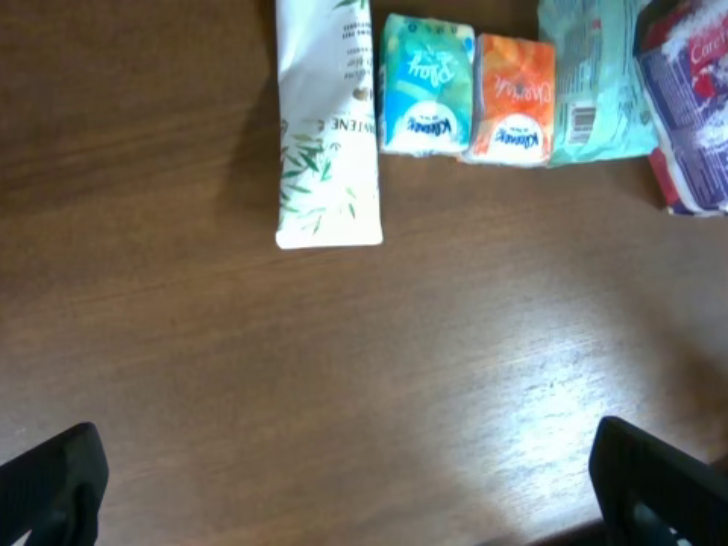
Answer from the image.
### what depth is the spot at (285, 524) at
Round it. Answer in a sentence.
The spot at (285, 524) appears at a camera distance of 32 cm.

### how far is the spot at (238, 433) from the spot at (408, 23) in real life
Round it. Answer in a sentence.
In the real scene, the spot at (408, 23) and the spot at (238, 433) are separated by 26 cm, point to point.

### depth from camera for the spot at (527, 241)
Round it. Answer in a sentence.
The distance between the lens and the spot at (527, 241) is 34 cm.

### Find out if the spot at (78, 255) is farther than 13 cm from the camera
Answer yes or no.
Yes.

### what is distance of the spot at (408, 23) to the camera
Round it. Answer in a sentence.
The spot at (408, 23) is at a depth of 28 cm.

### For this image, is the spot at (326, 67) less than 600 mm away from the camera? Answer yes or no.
Yes.

